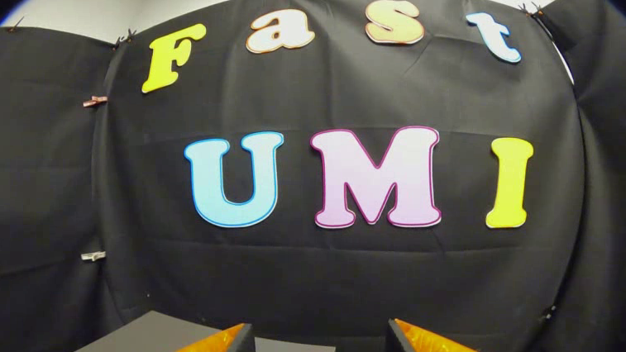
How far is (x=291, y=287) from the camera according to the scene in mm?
758

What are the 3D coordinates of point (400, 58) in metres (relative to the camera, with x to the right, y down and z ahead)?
(0.260, -0.425, 0.712)

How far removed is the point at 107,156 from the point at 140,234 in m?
0.418

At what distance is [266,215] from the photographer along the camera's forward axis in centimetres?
77.3

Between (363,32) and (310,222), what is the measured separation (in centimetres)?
70.7

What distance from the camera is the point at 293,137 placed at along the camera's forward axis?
0.759 meters

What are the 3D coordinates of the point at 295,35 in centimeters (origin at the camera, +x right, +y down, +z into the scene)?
(-6.0, -53.4, 75.9)

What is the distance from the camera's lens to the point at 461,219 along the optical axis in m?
0.683

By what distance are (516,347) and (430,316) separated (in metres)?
0.553

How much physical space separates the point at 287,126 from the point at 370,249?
1.547 feet

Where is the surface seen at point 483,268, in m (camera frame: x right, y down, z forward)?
(0.541, 0.316, 0.666)

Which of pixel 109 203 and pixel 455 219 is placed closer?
pixel 455 219

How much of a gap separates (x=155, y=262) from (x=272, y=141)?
27.56 inches

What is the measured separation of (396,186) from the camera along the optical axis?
2.337 feet

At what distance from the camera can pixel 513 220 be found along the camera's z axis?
65.6 centimetres

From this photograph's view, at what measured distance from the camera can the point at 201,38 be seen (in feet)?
2.682

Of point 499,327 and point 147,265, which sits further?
point 147,265

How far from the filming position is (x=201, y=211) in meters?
0.809

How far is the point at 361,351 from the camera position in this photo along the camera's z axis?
28.18 inches

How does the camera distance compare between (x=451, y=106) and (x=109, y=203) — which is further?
(x=109, y=203)

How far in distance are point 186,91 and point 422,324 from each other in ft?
3.996
